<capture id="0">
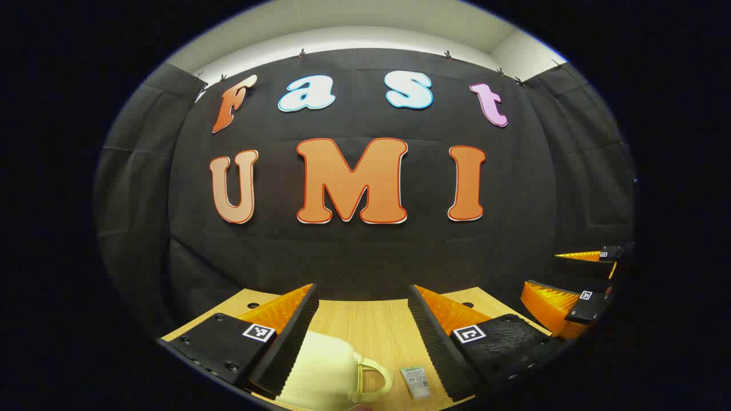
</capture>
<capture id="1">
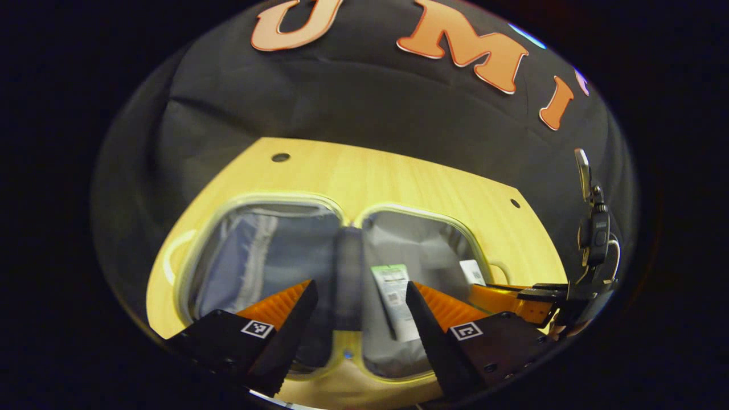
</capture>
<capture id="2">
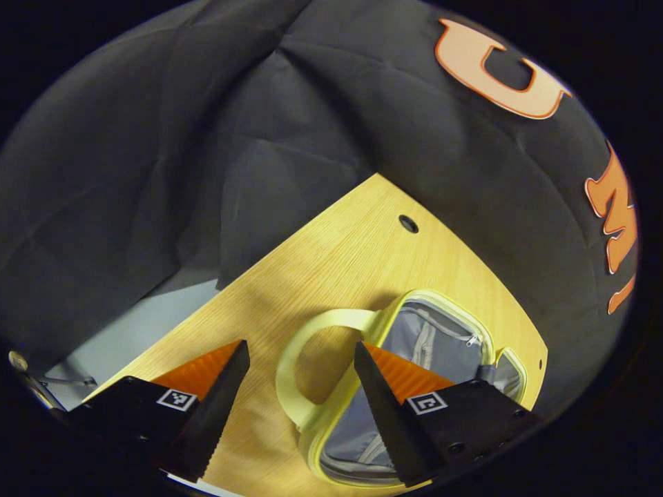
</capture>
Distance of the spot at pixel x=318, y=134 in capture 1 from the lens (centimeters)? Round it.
53
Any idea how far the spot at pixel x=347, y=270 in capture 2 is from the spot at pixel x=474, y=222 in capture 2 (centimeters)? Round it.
43
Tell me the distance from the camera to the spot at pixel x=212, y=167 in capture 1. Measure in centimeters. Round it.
57
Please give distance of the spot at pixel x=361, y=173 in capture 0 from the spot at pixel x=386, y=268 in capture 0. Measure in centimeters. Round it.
41
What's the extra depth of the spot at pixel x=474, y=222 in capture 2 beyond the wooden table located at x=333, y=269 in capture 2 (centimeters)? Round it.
20
